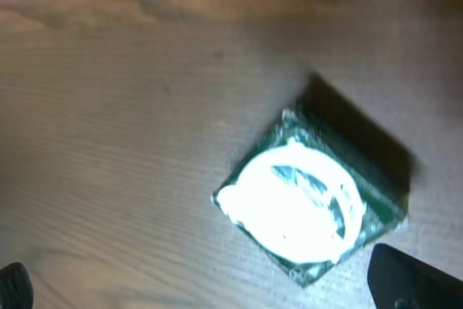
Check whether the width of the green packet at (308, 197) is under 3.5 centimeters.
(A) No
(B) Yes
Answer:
A
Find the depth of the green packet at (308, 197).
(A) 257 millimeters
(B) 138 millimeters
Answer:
B
